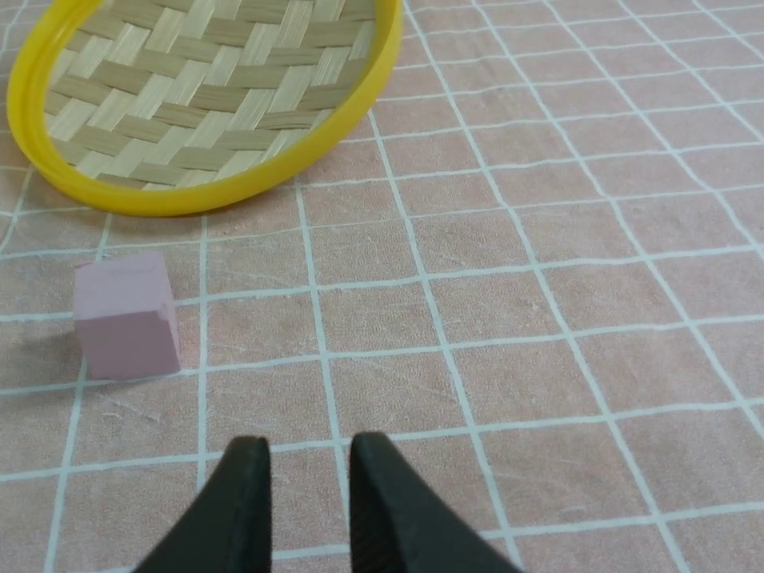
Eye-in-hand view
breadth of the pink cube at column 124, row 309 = 4 cm.
